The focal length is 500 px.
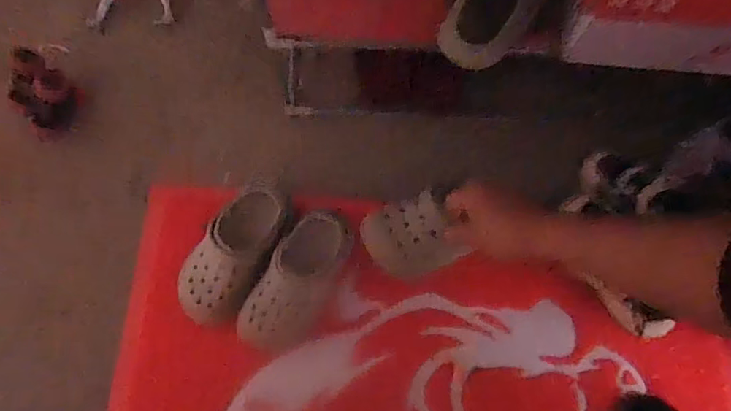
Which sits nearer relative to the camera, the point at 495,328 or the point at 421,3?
the point at 421,3

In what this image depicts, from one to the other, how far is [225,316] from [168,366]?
10.0 cm

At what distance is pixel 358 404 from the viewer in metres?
0.607

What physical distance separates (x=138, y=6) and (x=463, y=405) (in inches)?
28.41

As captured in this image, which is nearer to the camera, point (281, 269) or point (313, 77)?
point (281, 269)

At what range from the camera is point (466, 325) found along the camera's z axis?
2.074 feet

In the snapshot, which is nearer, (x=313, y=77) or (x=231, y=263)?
(x=231, y=263)

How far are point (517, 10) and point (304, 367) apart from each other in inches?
18.40

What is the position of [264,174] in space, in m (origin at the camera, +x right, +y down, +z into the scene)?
(-0.137, -0.043, 0.684)

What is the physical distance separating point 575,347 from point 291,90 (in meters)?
0.498

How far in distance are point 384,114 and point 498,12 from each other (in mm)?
216

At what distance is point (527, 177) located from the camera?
0.648 metres

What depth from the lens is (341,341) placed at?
62.3 cm

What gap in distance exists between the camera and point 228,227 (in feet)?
1.961

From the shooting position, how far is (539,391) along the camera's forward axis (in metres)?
0.619

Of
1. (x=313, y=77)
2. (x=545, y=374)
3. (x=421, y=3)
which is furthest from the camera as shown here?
(x=313, y=77)

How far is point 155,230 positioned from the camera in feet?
2.180

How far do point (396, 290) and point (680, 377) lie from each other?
341mm

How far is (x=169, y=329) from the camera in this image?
0.631 meters

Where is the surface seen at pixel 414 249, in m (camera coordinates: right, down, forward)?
(0.054, 0.048, 0.552)

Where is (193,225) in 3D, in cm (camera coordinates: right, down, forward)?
(-22.7, 2.6, 66.5)

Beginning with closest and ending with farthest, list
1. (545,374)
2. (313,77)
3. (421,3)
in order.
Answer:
(421,3), (545,374), (313,77)

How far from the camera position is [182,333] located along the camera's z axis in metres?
0.629
